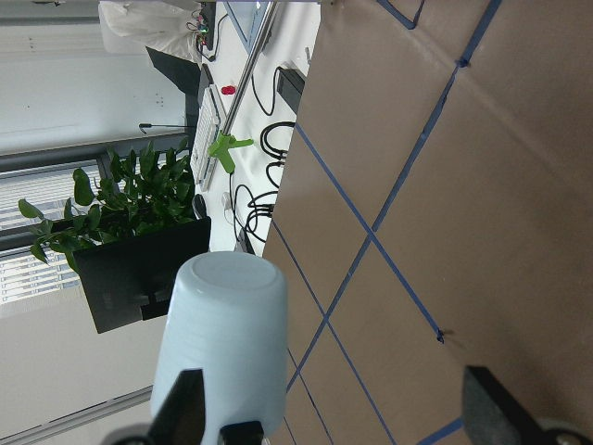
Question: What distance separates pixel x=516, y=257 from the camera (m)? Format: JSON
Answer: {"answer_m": 0.387}

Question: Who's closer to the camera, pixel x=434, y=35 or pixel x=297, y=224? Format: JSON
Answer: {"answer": "pixel x=434, y=35"}

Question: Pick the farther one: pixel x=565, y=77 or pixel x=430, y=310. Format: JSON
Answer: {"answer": "pixel x=430, y=310"}

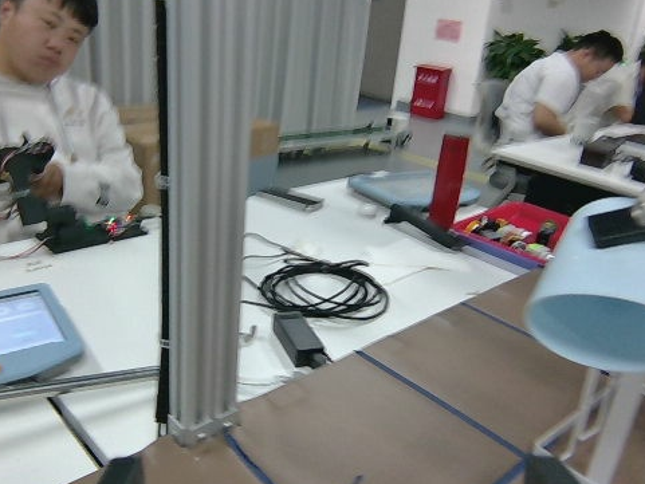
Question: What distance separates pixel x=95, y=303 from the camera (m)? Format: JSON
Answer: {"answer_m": 0.908}

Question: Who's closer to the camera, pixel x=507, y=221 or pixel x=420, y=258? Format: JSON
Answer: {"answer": "pixel x=420, y=258"}

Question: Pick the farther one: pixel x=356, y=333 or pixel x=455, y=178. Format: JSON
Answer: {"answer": "pixel x=455, y=178"}

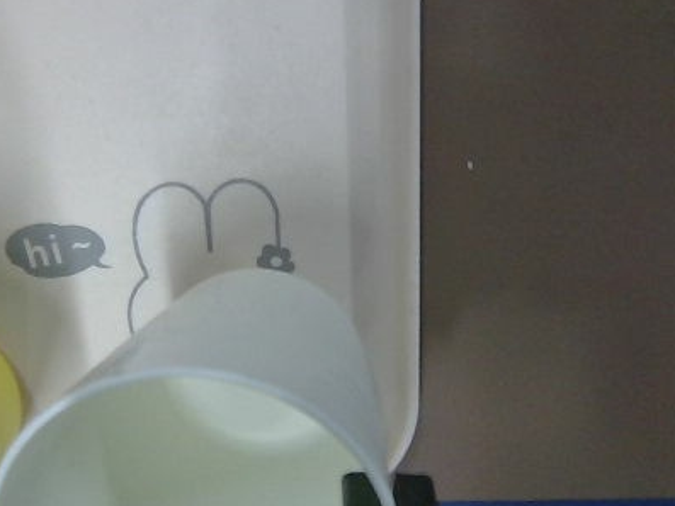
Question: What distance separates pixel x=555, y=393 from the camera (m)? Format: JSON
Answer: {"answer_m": 0.250}

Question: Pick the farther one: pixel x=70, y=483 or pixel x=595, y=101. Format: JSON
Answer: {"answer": "pixel x=595, y=101"}

